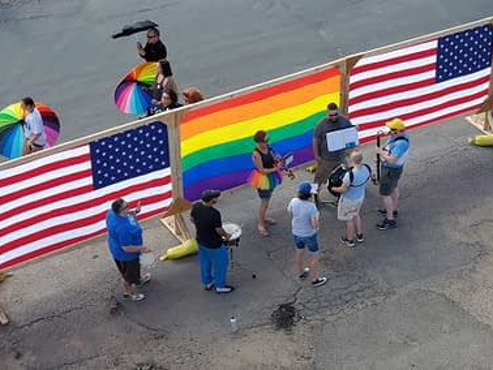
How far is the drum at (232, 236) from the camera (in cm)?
1180.1
